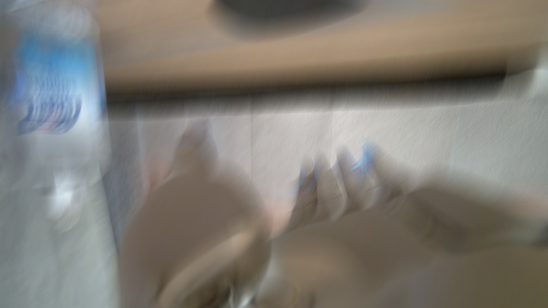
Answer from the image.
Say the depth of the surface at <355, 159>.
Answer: 42.6 cm.
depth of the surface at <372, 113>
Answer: 40.1 cm.
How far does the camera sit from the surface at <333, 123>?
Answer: 43.1 cm.
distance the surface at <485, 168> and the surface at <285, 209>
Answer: 40.1 cm.
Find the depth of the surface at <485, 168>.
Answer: 34.4 cm.
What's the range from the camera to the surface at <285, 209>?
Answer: 50.3 cm.
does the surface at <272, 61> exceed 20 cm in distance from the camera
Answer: Yes.
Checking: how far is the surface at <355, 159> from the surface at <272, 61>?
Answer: 26.0 cm.
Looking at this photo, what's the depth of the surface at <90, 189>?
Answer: 84.3 cm.
